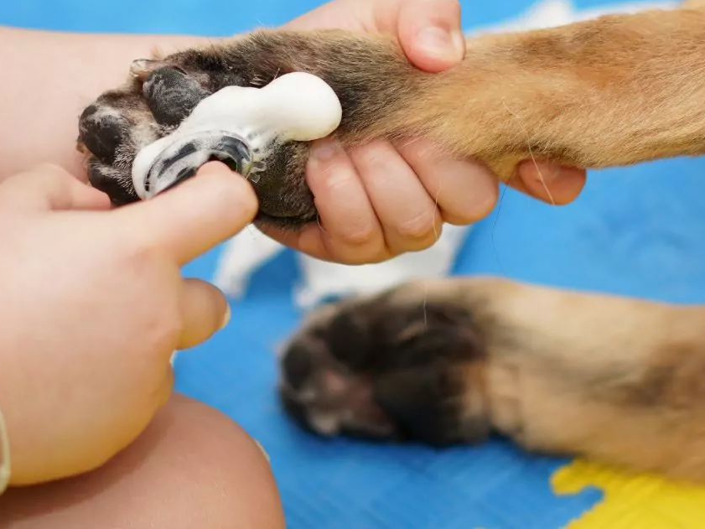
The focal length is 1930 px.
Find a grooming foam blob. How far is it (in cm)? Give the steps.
Location: (240, 130)
Opposite edges: (132, 173), (334, 91)
Span in pixels = √((334 − 132)² + (173 − 91)²) = 218 px
Real span ≈ 6.1 cm
Distance = focal length × real span / span in pixels = 1930 × 6.1 / 218 = 54.0 cm
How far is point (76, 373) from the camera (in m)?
0.509
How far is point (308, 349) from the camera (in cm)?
68.5
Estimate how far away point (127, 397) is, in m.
0.519
